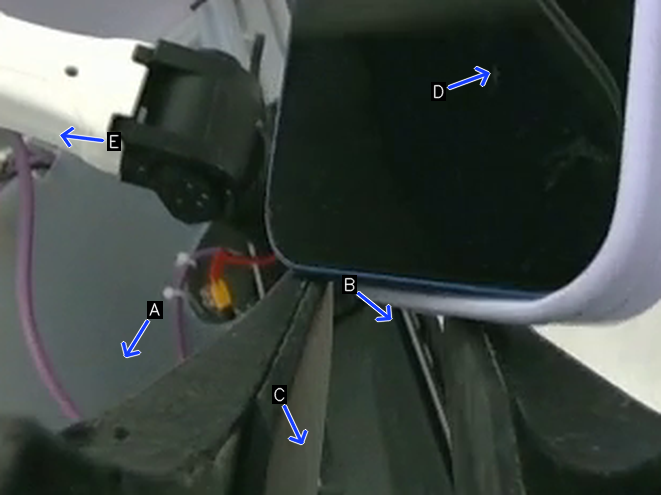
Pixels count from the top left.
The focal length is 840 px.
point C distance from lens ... 10.4 cm.
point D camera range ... 9.8 cm.
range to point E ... 47.0 cm.
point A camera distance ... 64.3 cm.
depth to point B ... 49.7 cm.
